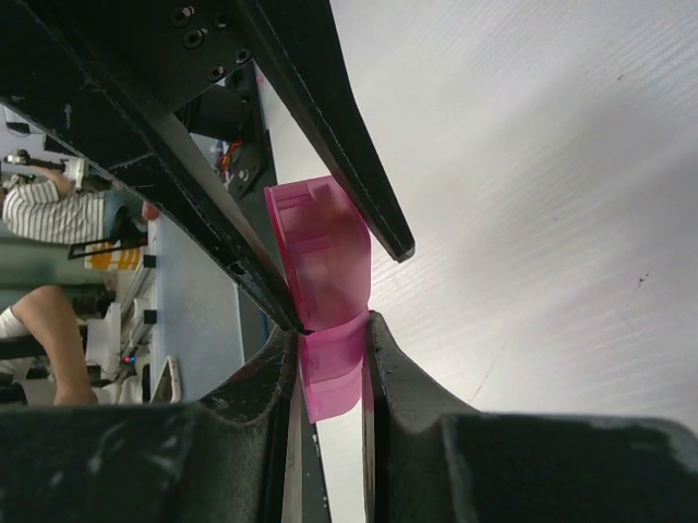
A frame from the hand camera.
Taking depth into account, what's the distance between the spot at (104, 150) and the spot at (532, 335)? Straight line: 195 mm.
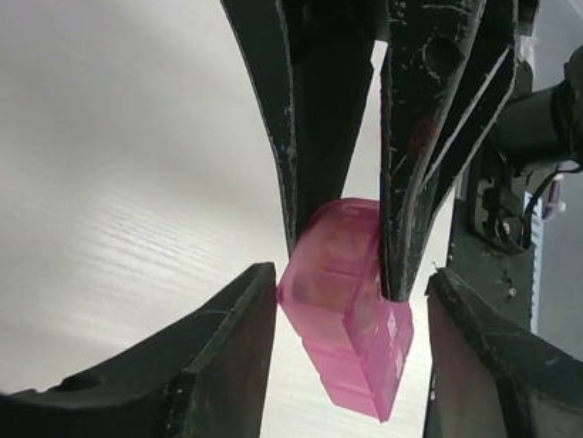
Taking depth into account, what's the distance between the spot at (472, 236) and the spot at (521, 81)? Straight line: 177 mm.
